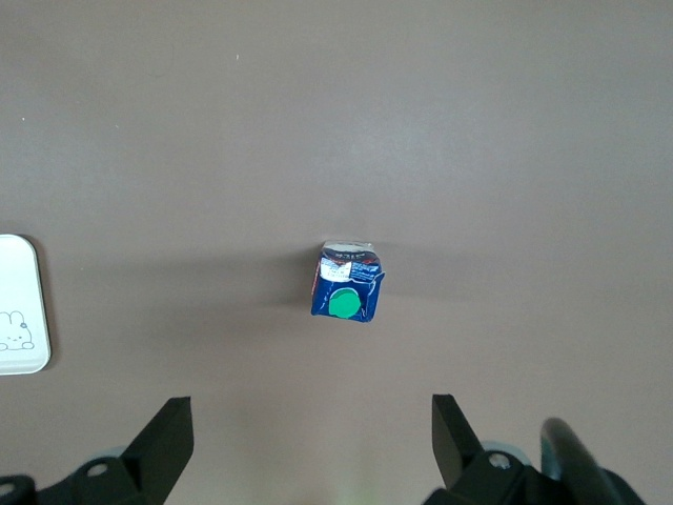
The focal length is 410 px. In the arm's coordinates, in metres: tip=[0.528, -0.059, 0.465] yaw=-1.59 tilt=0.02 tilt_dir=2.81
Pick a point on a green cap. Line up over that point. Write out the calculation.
Green cap: pixel (344, 300)
Where the gripper would land: (327, 278)
Gap right in the picture ≈ 0.017 m
Gap up in the picture ≈ -0.024 m
Picture right, in the arm's axes = (cos(yaw), sin(yaw)) = (cos(-1.59), sin(-1.59)) = (-0.019, -1.000)
Picture up, in the arm's axes = (-sin(yaw), cos(yaw)) = (1.000, -0.019)
Move = gap right × picture right + gap up × picture up = 0.017 × (-0.019, -1.000) + (-0.024) × (1.000, -0.019) = (-0.024, -0.017) m
Goal = tip + move = (0.528, -0.059) + (-0.024, -0.017) = (0.504, -0.076) m
Length of the move = √((-0.024)² + (-0.017)²) = 0.029 m
Lined up already (within 0.02 m)? 0.029 ≥ 0.02, so no
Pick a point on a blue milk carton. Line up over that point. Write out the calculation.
Blue milk carton: pixel (349, 273)
Where the gripper would land: (327, 278)
Gap right in the picture ≈ 0.024 m
Gap up in the picture ≈ 0.005 m
Picture right, in the arm's axes = (cos(yaw), sin(yaw)) = (cos(-1.59), sin(-1.59)) = (-0.019, -1.000)
Picture up, in the arm's axes = (-sin(yaw), cos(yaw)) = (1.000, -0.019)
Move = gap right × picture right + gap up × picture up = 0.024 × (-0.019, -1.000) + 0.005 × (1.000, -0.019) = (0.005, -0.024) m
Goal = tip + move = (0.528, -0.059) + (0.005, -0.024) = (0.533, -0.083) m
Length of the move = √(0.005² + (-0.024)²) = 0.025 m
Lined up already (within 0.02 m)? 0.025 ≥ 0.02, so no
